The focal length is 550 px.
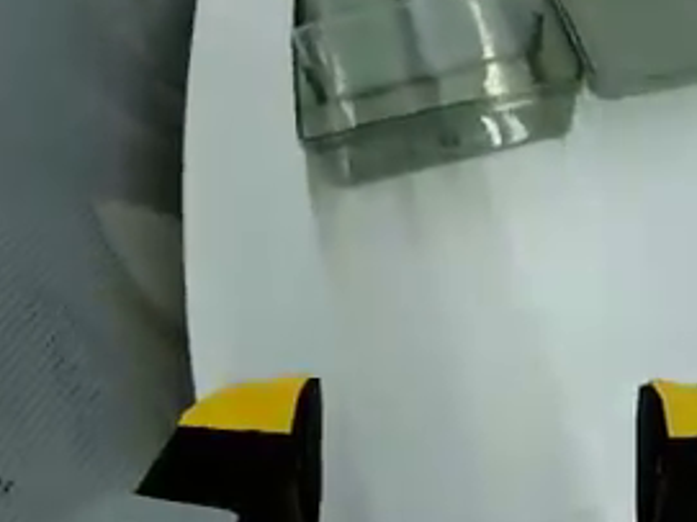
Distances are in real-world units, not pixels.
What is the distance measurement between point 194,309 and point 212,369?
2.9 cm

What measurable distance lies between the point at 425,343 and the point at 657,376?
0.093 m

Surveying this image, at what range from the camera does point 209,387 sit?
0.235m

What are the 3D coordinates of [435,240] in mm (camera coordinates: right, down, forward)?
(37, -9, 229)

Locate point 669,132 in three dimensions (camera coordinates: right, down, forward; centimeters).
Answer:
(14.6, -5.5, 21.2)

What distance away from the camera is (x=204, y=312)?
247mm

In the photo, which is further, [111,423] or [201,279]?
[201,279]

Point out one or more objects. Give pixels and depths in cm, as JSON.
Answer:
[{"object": "box", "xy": [430, 29], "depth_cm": 22.5}]

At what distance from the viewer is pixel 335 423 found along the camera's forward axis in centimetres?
21.7

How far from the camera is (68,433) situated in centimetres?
19.0

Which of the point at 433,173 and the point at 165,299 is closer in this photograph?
the point at 433,173

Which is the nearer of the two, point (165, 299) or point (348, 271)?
point (348, 271)

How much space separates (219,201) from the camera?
264mm

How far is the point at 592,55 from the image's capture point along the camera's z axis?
0.202 m

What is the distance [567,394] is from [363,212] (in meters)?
0.116

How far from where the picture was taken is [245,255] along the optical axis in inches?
9.87

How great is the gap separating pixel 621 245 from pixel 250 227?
0.165 m

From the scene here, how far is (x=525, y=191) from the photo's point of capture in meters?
0.225
